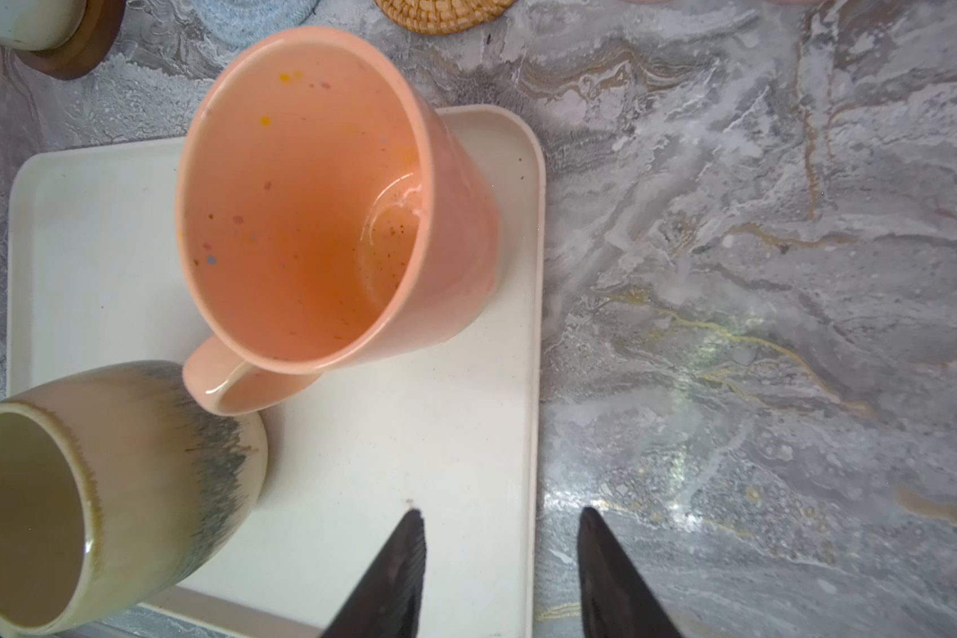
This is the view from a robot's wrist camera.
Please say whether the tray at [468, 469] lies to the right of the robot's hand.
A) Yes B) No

B) No

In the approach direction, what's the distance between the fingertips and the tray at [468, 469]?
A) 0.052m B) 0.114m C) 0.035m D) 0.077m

D) 0.077m

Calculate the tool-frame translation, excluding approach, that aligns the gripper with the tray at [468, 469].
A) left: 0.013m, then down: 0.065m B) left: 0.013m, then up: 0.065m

A) left: 0.013m, then down: 0.065m

